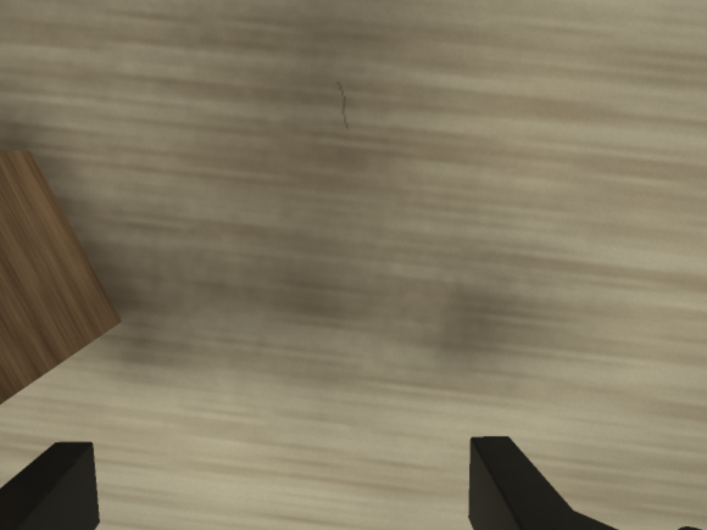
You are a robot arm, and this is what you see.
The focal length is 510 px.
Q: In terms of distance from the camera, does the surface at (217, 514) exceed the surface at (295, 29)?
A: Yes
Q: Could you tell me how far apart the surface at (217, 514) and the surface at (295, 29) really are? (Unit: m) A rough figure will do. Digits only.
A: 0.14
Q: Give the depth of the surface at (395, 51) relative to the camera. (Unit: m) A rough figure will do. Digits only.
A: 0.13
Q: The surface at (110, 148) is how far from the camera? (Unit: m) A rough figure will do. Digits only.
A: 0.13
